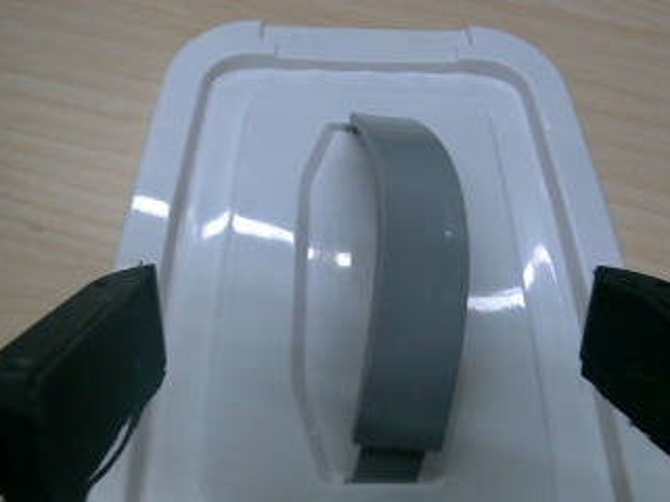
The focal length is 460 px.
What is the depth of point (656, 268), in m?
0.166
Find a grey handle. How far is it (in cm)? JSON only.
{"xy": [419, 281], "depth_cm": 11.4}
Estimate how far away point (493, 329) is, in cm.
15.5
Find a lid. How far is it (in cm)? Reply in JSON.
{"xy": [254, 222], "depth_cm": 16.6}
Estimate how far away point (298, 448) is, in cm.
13.8
